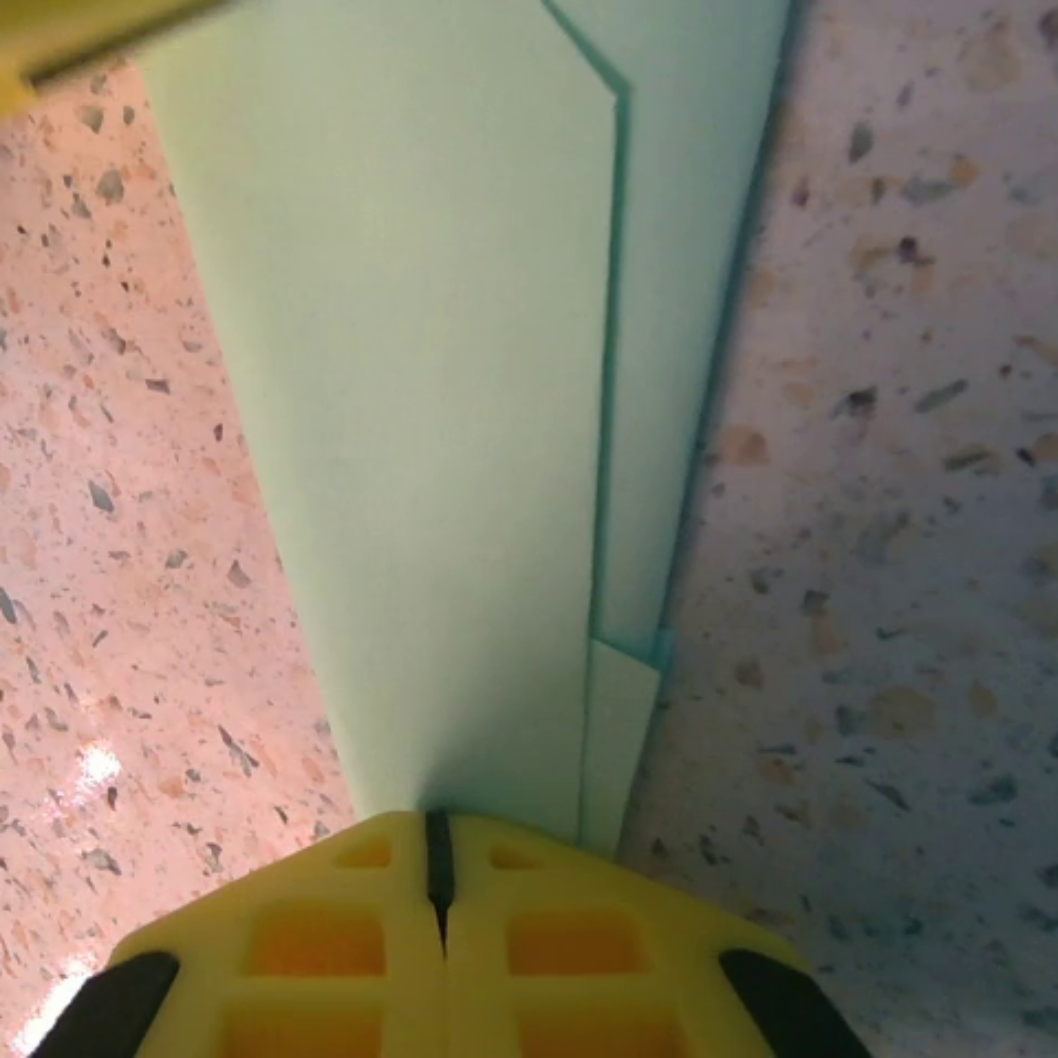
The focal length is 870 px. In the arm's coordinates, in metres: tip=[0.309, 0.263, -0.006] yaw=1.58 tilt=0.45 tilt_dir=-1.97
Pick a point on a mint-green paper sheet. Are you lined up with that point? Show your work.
Mint-green paper sheet: pixel (466, 208)
Spot straight below the gripper: (451, 856)
Error right in the picture: about 0.004 m
Error up in the picture: about 0.065 m
Picture right, in the arm's axes = (cos(yaw), sin(yaw)) = (cos(1.58), sin(1.58)) = (-0.009, 1.000)
Picture up, in the arm's axes = (-sin(yaw), cos(yaw)) = (-1.000, -0.009)
Move = error right * picture right + error up * picture up = 0.004 * (-0.009, 1.000) + 0.065 * (-1.000, -0.009) = (-0.065, 0.003) m
Goal = tip + move = (0.309, 0.263) + (-0.065, 0.003) = (0.244, 0.266) m
Distance to move = sqrt((-0.065)^2 + 0.003^2) = 0.065 m
Lined up (within 0.02 m)? 0.065 >= 0.02, so no
